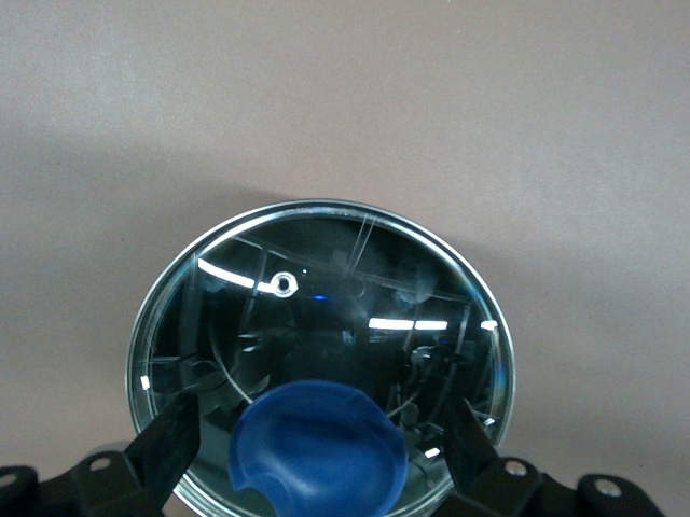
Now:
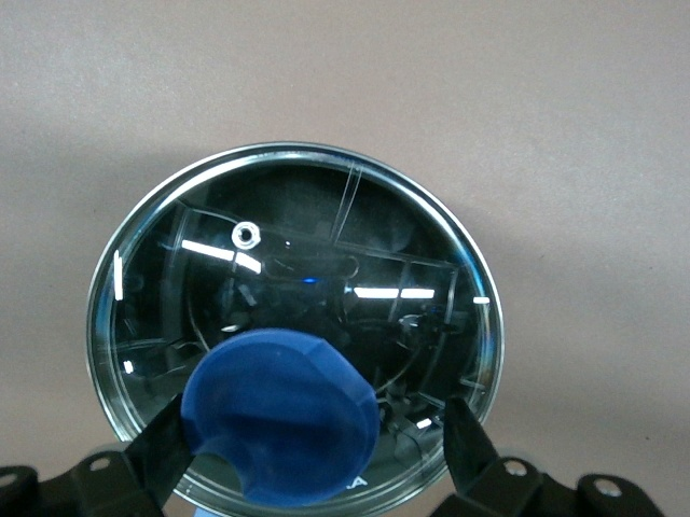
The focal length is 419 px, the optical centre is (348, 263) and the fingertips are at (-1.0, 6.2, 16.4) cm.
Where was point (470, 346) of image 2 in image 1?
[480, 376]
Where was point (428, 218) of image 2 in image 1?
[440, 259]
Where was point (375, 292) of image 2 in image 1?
[391, 323]
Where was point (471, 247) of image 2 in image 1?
[481, 286]
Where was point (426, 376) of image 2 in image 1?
[436, 406]
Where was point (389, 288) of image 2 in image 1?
[404, 319]
